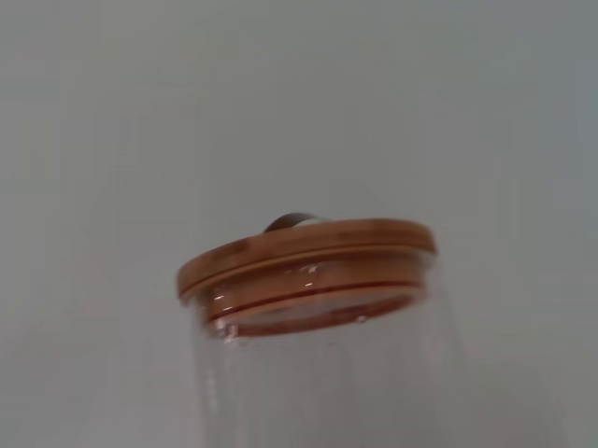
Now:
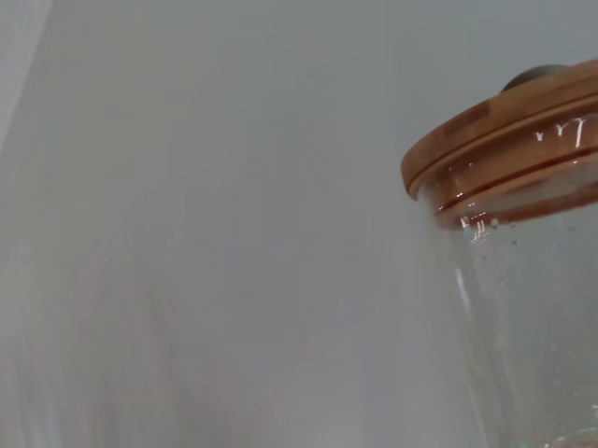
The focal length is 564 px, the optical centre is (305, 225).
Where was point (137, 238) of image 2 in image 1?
out of view
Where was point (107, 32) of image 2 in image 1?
out of view
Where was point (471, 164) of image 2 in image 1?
[234, 285]
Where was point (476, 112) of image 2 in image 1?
[239, 245]
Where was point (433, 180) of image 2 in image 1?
[201, 294]
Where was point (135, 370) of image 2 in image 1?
out of view
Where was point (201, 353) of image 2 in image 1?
out of view
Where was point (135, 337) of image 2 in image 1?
out of view
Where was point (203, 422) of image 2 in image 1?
out of view
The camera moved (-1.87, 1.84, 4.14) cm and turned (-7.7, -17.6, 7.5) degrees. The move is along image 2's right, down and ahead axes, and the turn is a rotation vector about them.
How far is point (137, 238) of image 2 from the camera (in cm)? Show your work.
Same point in image 1: out of view, so can't triangulate
Estimated depth ≈ 113.2 cm
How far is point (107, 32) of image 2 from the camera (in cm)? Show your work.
Same point in image 1: out of view, so can't triangulate
Estimated depth ≈ 119.6 cm
